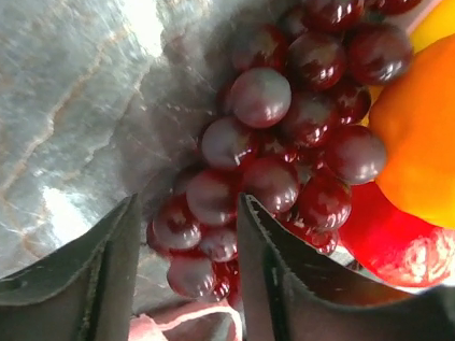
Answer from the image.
A card covers exactly one half of the image, right or left. Which half must it be if the orange at pixel (452, 122) is hidden?
right

If detections are sorted by top-left-origin y in ascending order, which comes first, the red apple at pixel (409, 252) or the orange at pixel (452, 122)?
the orange

Using screen coordinates where y increases downward, is the dy needed to move a cursor from the orange at pixel (452, 122) to the red apple at pixel (409, 252) negative or positive?
positive

With view-space z negative in front of the camera, would the orange at pixel (452, 122) or the red apple at pixel (409, 252) have a z of greater magnitude? Answer the orange at pixel (452, 122) or the red apple at pixel (409, 252).
the red apple

Which image direction, left or right, takes a centred tool toward the red apple at pixel (409, 252)?
right

If the robot shifts sideways to the camera's right, does it go toward or away from the orange at pixel (452, 122)?
toward

